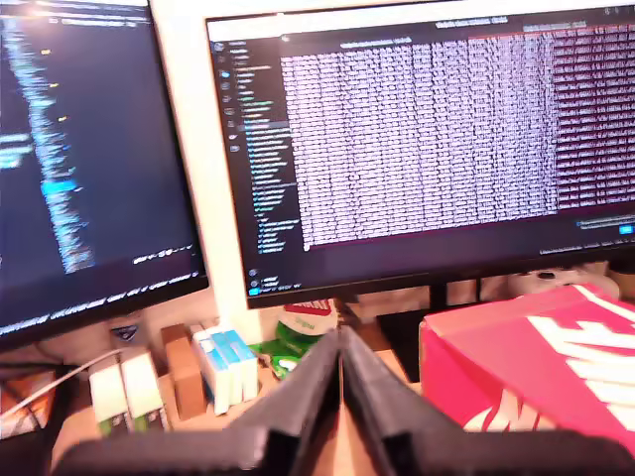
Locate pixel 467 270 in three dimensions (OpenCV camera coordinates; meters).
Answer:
(0.175, 0.029, 0.567)

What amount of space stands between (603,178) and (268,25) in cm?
43.6

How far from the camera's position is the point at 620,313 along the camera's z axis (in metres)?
0.436

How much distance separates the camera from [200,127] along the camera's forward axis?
0.578 m

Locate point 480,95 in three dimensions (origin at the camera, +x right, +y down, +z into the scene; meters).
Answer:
(0.173, -0.174, 0.515)

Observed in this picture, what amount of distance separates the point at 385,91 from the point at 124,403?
0.446 m

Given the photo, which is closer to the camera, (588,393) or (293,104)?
(588,393)

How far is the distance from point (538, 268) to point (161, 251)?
1.567 ft

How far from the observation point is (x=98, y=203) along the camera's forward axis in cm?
50.6

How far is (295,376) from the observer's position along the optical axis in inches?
3.96

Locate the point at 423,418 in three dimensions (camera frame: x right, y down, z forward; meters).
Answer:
(0.017, 0.031, 0.082)

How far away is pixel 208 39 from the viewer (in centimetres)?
48.1

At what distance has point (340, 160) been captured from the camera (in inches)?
20.41

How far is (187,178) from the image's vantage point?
22.67 inches

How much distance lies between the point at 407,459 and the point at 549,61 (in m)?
0.568

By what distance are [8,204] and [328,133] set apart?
0.336 metres

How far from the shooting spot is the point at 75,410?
22.06 inches

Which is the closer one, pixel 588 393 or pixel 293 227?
pixel 588 393

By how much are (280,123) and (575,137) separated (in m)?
0.351

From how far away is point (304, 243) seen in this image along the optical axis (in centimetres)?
53.9
